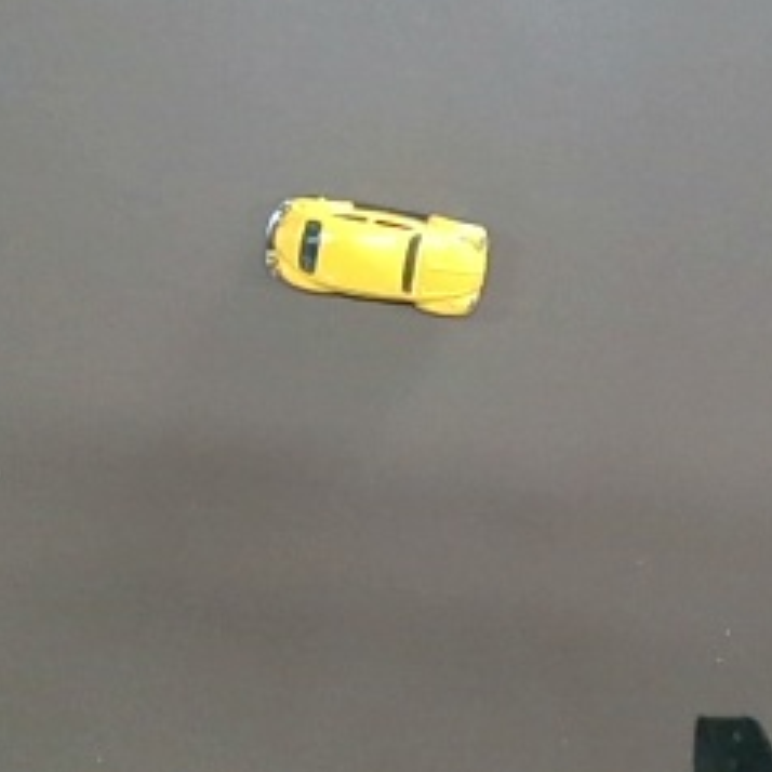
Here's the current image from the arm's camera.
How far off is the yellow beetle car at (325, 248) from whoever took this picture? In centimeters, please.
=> I'd say 61 cm.
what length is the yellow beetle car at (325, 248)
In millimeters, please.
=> My estimate is 110 mm.
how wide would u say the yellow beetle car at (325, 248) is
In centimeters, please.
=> Just about 4 cm.
